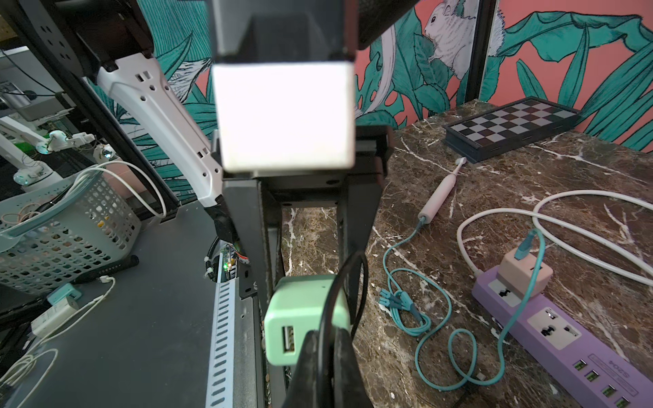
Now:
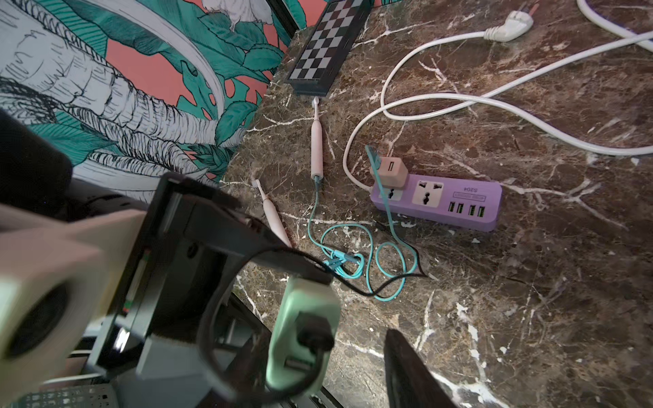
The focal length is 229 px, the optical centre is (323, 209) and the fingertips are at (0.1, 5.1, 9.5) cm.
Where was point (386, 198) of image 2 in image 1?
[497, 293]
